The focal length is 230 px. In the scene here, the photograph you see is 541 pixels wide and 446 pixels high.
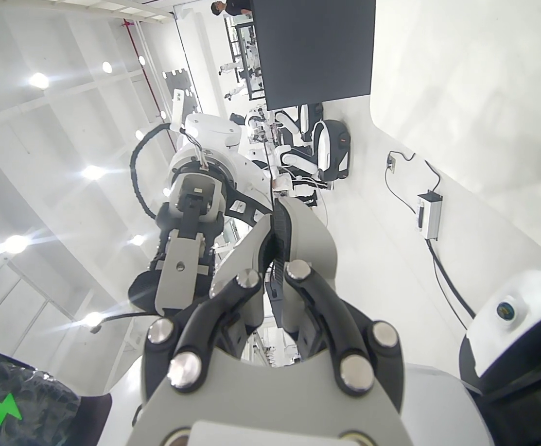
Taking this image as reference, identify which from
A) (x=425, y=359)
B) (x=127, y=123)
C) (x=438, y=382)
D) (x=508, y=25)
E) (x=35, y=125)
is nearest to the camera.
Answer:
(x=508, y=25)

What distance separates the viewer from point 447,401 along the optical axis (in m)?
0.386

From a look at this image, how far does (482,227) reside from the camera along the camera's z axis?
1034 millimetres

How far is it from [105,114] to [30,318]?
4.086 metres

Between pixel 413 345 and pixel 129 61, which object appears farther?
pixel 129 61

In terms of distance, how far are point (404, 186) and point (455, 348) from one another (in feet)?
3.443

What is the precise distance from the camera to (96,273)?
4.163 metres

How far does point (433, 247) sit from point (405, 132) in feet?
4.211

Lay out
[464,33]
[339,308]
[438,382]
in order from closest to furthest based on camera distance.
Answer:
[339,308] < [464,33] < [438,382]

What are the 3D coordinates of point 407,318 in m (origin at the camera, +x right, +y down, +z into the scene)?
(1.105, 0.762, 1.855)

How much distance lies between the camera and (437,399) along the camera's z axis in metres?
0.389

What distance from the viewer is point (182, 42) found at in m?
5.413

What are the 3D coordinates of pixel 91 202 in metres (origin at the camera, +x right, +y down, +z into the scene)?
(-3.371, -0.390, 4.268)

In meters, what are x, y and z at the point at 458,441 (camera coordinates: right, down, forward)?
(0.292, 0.342, 0.339)

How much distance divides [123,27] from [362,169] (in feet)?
23.151

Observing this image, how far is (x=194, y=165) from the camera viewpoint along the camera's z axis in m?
0.239

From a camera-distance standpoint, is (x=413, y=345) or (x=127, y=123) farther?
(x=127, y=123)

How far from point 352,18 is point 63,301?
5.265 m

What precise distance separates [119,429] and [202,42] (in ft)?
23.287

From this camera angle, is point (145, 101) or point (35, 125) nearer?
point (35, 125)

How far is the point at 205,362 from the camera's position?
0.204ft

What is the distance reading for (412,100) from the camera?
388mm

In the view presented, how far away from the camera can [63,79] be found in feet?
12.974
